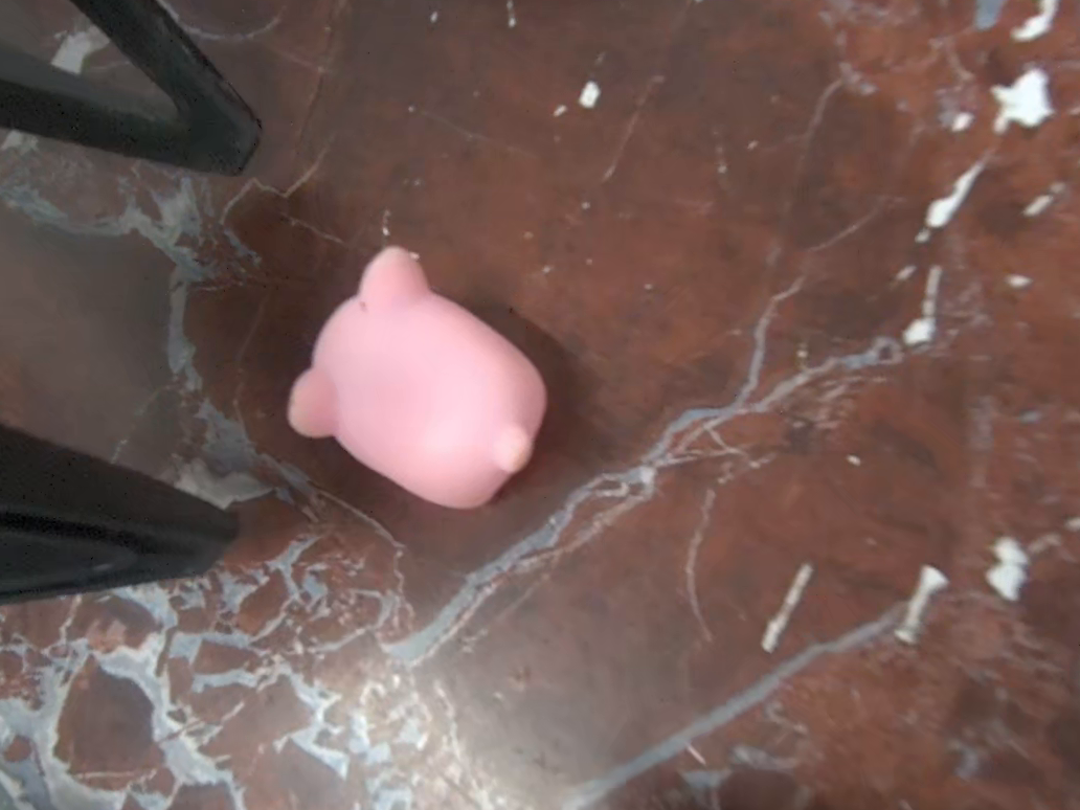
**Moving the pig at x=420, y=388 toward the marble: is that a move to the left or to the right in this view?
Options: left | right**
right

**If the marble were slid to the pig, which way would it move in the image, down or up?
Options: down | up**
down

**Is the pig more than 6 centimeters wide?
Options: No | Yes**
No

